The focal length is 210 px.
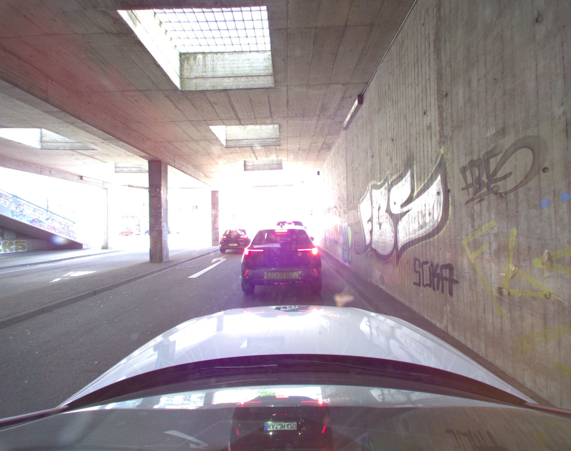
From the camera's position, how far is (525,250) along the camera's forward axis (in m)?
1.86

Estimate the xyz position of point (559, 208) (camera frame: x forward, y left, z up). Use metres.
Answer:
(1.63, -2.06, 0.12)

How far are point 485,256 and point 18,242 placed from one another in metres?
22.0

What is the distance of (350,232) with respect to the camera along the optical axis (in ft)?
23.2

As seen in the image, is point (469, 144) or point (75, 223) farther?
point (75, 223)

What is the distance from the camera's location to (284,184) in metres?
17.4

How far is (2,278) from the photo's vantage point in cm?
699

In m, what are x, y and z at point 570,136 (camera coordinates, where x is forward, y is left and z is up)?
(1.55, -2.04, 0.63)

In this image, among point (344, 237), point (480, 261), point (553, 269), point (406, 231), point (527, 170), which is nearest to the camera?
point (553, 269)

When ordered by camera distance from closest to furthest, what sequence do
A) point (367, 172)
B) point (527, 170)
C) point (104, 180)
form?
point (527, 170) < point (367, 172) < point (104, 180)

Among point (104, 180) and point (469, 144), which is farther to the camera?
point (104, 180)

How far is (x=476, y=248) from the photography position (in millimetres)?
2353

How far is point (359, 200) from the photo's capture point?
242 inches

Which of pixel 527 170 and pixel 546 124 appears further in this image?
pixel 527 170

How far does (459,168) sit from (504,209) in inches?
28.8

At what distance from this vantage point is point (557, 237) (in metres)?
1.64

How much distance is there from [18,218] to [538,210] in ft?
65.3

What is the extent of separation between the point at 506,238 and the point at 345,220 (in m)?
5.65

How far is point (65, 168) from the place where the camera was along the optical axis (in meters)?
11.8

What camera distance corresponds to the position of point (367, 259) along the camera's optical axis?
5.56 m

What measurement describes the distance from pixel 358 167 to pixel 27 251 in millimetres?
20330

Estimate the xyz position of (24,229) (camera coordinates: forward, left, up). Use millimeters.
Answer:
(12998, 16127, -323)

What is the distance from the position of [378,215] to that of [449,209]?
211 centimetres
